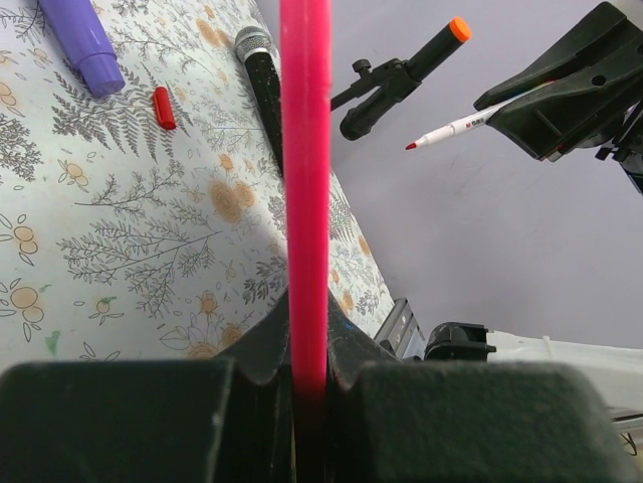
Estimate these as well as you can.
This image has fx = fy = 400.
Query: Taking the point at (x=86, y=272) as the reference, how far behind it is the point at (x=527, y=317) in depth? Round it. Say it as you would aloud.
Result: forty-six centimetres
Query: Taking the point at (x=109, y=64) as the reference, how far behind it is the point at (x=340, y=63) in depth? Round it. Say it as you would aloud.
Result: forty-six centimetres
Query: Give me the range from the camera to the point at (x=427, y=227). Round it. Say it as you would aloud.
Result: seventy-three centimetres
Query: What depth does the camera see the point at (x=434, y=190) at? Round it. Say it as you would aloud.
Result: seventy-two centimetres
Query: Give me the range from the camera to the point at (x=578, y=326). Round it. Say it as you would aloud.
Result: sixty-seven centimetres
